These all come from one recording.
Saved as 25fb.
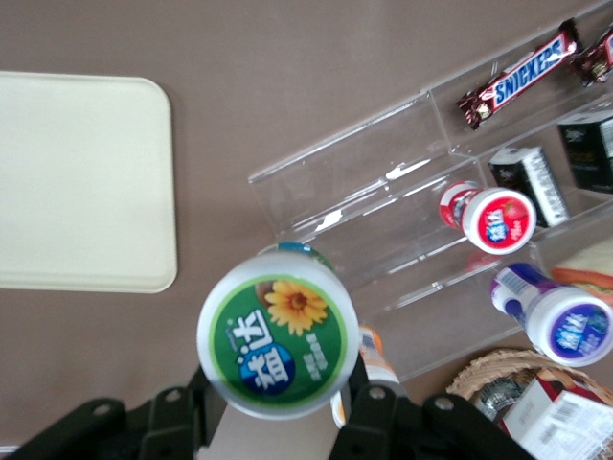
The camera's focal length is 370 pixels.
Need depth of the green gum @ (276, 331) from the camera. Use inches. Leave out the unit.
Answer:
4.7
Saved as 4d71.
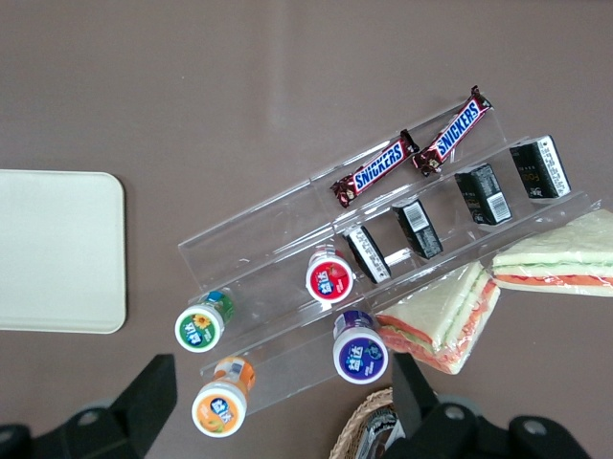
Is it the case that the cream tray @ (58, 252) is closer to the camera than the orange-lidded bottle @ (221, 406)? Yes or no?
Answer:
No
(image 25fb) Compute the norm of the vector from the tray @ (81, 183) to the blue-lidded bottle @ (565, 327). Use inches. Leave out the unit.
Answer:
20.6
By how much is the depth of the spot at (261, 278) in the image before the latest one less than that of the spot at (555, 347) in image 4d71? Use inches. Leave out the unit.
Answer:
18.7
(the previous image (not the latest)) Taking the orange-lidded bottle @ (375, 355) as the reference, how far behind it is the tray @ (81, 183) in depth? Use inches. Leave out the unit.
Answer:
6.3
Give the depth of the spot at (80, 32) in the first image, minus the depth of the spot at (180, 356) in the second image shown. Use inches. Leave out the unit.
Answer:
-7.6
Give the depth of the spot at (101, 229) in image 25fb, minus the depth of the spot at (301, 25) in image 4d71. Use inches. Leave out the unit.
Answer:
-3.7
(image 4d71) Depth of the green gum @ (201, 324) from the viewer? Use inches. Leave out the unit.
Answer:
17.2
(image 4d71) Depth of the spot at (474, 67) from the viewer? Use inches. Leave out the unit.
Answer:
22.1
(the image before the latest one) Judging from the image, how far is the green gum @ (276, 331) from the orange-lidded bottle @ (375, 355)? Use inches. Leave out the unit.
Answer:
8.0
